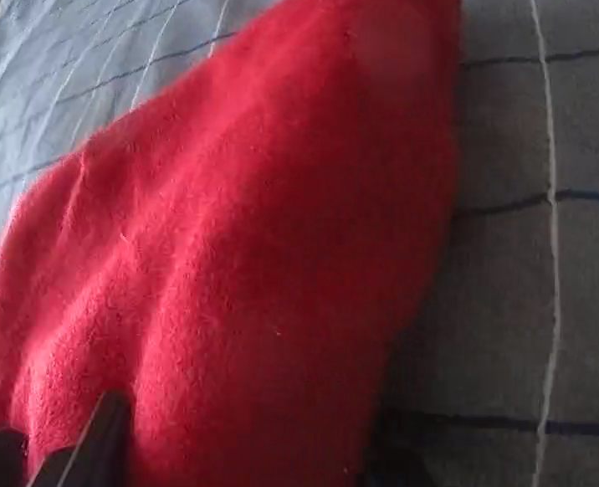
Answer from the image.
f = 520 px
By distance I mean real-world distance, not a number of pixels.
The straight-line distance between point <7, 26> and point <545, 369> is 83.1 centimetres.
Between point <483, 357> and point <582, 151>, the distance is 5.2 centimetres.
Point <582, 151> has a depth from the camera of 10.5 centimetres.
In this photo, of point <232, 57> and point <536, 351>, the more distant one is point <232, 57>.
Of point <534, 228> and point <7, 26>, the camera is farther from point <7, 26>.
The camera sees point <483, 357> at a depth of 9.9 centimetres.
